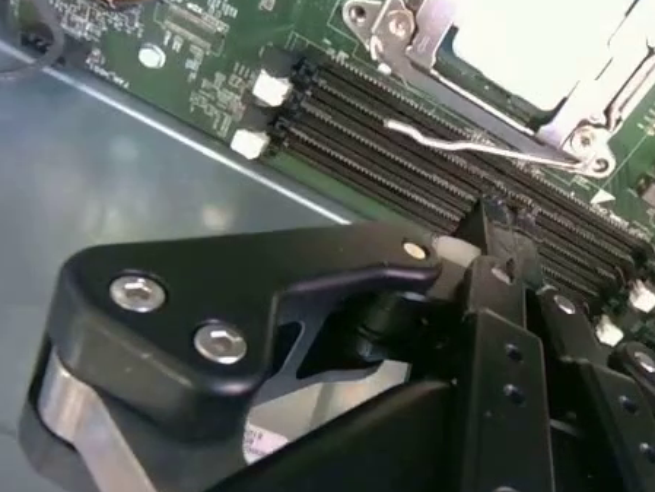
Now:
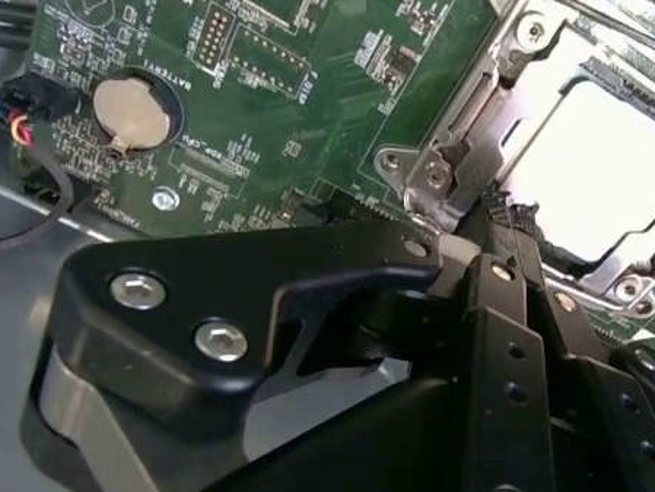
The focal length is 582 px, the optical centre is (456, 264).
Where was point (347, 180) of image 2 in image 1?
[319, 34]
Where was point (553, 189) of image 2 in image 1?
[506, 31]
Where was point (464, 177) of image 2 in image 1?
[425, 22]
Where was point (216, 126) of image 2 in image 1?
out of view
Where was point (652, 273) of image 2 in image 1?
[606, 126]
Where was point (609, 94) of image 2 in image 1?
out of view
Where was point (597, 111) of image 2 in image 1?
out of view
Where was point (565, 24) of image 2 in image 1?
out of view
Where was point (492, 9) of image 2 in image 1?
out of view
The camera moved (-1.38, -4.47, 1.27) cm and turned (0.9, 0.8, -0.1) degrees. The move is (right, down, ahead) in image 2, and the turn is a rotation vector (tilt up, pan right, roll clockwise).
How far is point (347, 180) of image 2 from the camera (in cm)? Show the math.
Match in image 1: (319, 34)
Lens distortion: small
With the camera's turn undone = (319, 34) rotated by (-0.9, -0.8, 0.1) degrees = (312, 44)
Disparity in y = 44 - 180 = -136 px
Pixels from centre = 44 - 264 = -220 px
Depth = (focal length * move down - pixels from centre * move ahead) / disparity = (582 * (-4.47) - (-220) * 1.27) / (-136) = (-2601.54 - (-279.4)) / (-136) = -2322.14 / (-136) = 17.1 cm
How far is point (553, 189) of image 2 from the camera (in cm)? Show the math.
Match in image 1: (506, 31)
Lens distortion: small
With the camera's turn undone = (506, 31) rotated by (-0.9, -0.8, 0.1) degrees = (498, 42)
Disparity in y = 42 - 189 = -147 px
Pixels from centre = 42 - 264 = -222 px
Depth = (focal length * move down - pixels from centre * move ahead) / disparity = (582 * (-4.47) - (-222) * 1.27) / (-147) = (-2601.54 - (-281.94)) / (-147) = -2319.6 / (-147) = 15.8 cm
